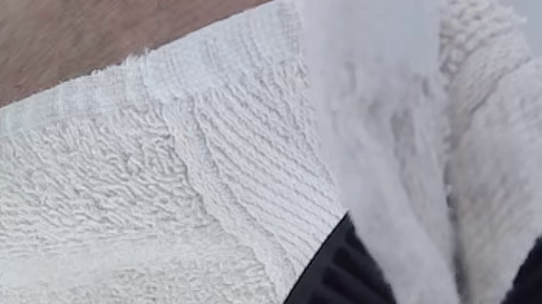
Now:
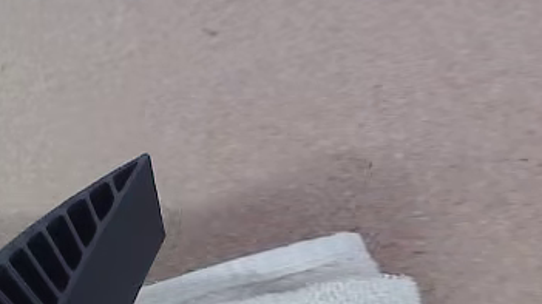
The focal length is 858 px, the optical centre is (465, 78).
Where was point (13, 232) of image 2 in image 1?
out of view
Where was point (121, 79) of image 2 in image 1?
out of view
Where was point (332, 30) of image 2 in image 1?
out of view
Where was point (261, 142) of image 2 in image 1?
out of view
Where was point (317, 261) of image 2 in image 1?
out of view
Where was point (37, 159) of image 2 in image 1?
out of view
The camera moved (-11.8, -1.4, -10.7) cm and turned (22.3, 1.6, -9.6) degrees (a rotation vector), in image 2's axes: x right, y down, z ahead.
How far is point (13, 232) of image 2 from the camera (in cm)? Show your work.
Match in image 1: out of view, so can't triangulate
Depth by eye ≈ 29.7 cm
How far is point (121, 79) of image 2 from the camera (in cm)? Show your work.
Match in image 1: out of view, so can't triangulate
Depth by eye ≈ 31.5 cm
